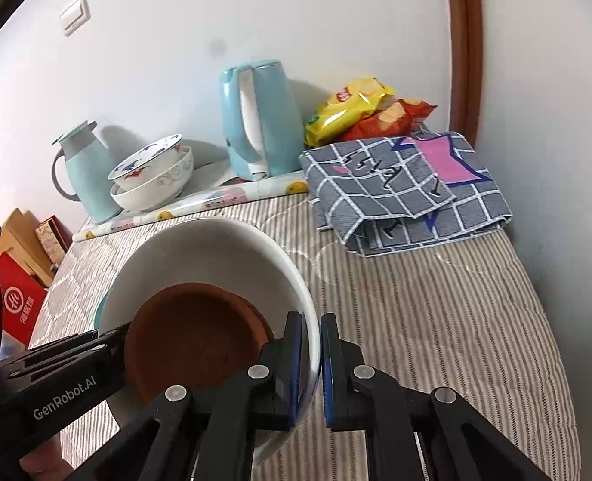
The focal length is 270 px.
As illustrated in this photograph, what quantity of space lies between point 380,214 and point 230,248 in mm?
197

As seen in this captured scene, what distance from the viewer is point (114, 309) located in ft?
0.401

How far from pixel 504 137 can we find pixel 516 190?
109 mm

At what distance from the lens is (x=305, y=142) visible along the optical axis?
45.5 centimetres

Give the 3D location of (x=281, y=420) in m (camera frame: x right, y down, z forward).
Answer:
(-0.005, 0.050, 0.062)

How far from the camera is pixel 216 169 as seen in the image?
55.4 cm

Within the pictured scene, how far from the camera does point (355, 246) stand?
0.306 m

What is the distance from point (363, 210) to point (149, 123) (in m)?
0.537

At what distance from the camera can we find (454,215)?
0.305 m

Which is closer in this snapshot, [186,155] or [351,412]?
[351,412]

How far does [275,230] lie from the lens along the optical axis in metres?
0.377

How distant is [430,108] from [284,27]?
0.312m

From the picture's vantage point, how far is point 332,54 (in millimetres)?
430

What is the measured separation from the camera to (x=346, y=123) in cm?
42.5

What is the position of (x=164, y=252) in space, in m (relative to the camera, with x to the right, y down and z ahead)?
(-0.074, 0.006, 0.137)

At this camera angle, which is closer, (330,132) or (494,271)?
(494,271)

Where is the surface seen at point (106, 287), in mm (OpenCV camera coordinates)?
(-336, 77, 374)

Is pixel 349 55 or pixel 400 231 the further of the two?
pixel 349 55

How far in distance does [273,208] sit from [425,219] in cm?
22.6

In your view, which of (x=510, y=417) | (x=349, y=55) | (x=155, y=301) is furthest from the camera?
(x=349, y=55)

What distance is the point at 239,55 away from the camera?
1.404 ft

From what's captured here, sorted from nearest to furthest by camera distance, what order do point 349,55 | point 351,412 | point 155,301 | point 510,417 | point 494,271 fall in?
point 351,412, point 155,301, point 510,417, point 494,271, point 349,55

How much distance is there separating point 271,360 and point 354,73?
1.800 feet
